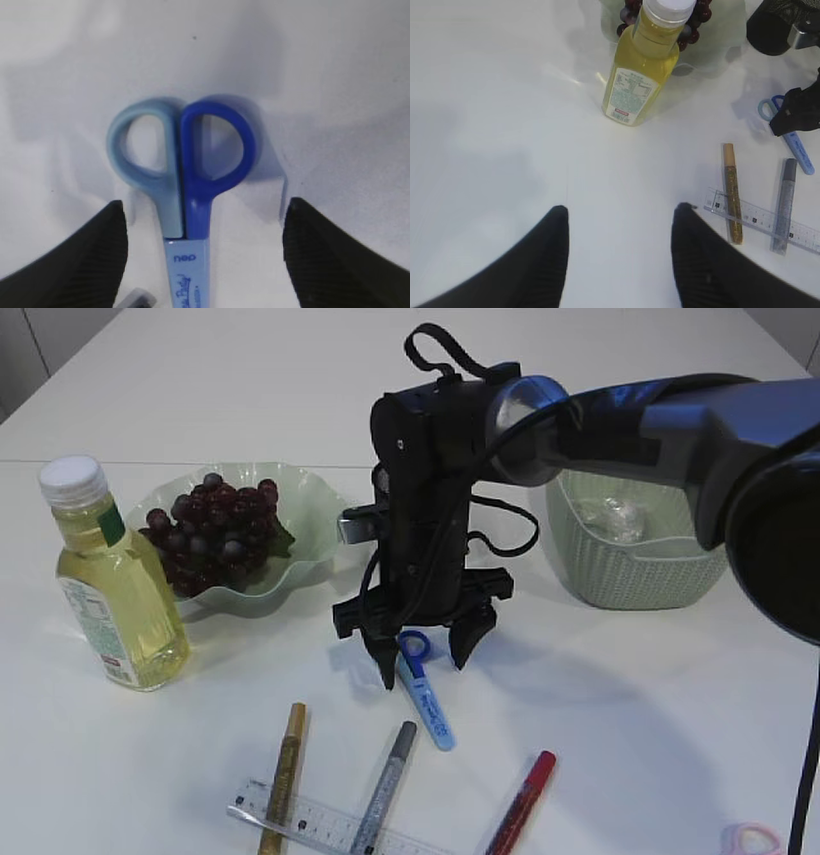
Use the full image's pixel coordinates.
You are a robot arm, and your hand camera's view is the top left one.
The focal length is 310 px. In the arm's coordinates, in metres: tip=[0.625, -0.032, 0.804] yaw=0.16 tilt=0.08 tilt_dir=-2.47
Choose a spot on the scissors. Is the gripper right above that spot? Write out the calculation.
Scissors: pixel (186, 167)
Where the gripper would land: (203, 208)
Gap right in the picture ≈ -0.006 m
Gap up in the picture ≈ 0.020 m
Picture right, in the arm's axes = (cos(yaw), sin(yaw)) = (cos(0.16), sin(0.16)) = (0.987, 0.159)
Picture up, in the arm's axes = (-sin(yaw), cos(yaw)) = (-0.159, 0.987)
Move = gap right * picture right + gap up * picture up = -0.006 * (0.987, 0.159) + 0.020 * (-0.159, 0.987) = (-0.009, 0.019) m
Goal = tip + move = (0.625, -0.032) + (-0.009, 0.019) = (0.616, -0.013) m
Length of the move = sqrt((-0.009)^2 + 0.019^2) = 0.021 m
Lined up (within 0.02 m)? 0.021 >= 0.02, so no
